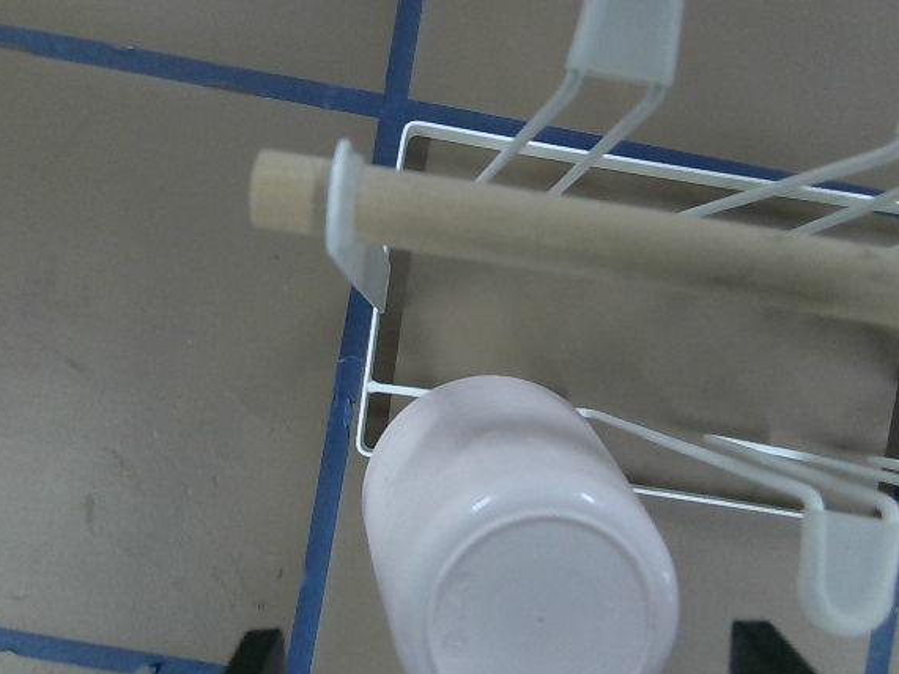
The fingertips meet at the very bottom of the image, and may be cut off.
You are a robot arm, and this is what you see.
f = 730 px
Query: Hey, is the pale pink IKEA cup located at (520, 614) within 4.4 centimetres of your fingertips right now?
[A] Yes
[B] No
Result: A
